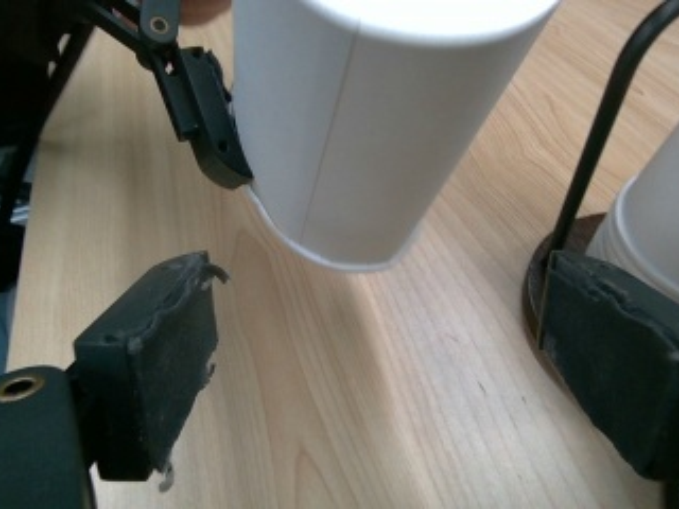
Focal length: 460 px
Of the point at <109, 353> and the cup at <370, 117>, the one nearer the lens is the point at <109, 353>.
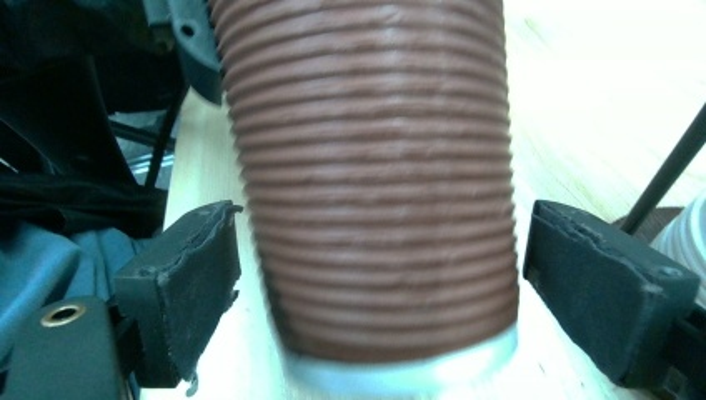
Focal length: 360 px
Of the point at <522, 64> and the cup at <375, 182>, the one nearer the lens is the cup at <375, 182>.
